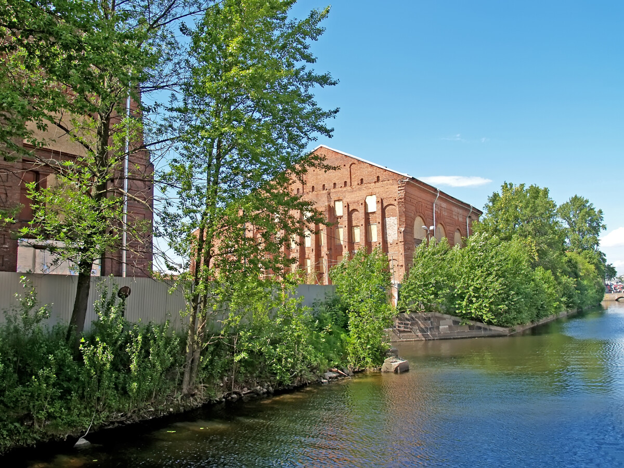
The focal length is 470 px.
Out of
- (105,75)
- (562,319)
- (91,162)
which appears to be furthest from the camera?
(562,319)

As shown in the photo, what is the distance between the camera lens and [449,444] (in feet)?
27.6

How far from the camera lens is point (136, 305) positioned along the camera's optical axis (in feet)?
39.4

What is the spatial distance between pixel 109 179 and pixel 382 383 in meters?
9.95

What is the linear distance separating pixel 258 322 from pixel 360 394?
3529 mm

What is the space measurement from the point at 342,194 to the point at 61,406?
105ft

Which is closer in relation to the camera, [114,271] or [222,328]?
[222,328]

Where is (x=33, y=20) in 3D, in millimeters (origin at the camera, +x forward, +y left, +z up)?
(7199, 4282, 3290)

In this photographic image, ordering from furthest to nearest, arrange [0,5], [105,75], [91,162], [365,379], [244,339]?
[365,379]
[244,339]
[91,162]
[105,75]
[0,5]

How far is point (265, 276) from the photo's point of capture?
13.0 m

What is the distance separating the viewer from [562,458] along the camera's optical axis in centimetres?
764

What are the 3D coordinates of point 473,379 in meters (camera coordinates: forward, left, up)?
(14.64, -5.07, -4.56)

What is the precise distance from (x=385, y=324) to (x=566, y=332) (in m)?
19.2

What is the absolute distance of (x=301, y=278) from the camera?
55.6ft

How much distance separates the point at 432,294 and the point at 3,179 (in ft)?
77.6

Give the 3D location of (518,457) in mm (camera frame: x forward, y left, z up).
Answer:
(7727, -3403, -3686)

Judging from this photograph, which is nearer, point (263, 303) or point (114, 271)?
point (263, 303)

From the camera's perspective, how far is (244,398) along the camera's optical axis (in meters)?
12.8

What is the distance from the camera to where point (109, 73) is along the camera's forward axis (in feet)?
30.4

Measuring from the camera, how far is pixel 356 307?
17.7 meters

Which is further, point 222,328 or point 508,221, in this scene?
point 508,221

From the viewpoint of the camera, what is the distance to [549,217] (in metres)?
47.7

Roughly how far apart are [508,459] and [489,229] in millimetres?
39582
